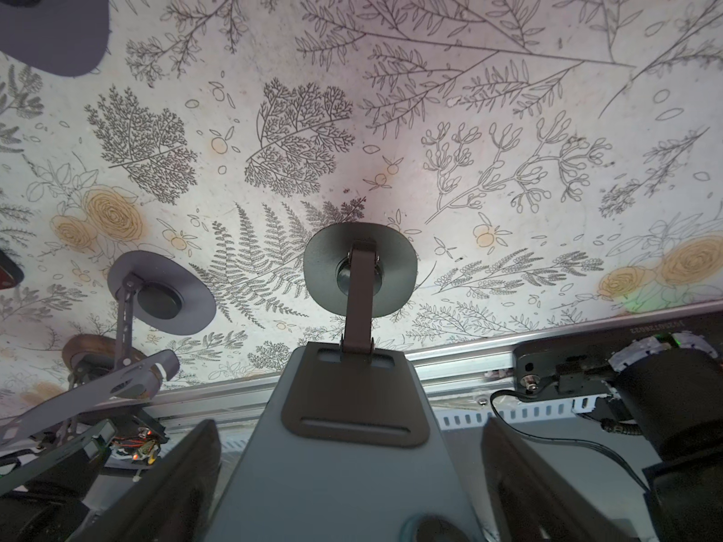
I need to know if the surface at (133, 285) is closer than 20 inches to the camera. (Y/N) Y
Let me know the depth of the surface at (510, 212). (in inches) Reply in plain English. Looks like 7.6 inches.
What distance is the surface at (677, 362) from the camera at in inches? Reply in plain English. 9.0 inches.
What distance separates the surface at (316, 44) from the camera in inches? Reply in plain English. 5.7 inches or so.
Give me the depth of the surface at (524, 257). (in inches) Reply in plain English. Maybe 8.3 inches.
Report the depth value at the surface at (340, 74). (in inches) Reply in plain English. It's 6.0 inches away.
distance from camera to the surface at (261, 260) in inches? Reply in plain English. Its depth is about 8.7 inches.
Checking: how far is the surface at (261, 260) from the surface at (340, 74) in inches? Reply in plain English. Looks like 5.0 inches.
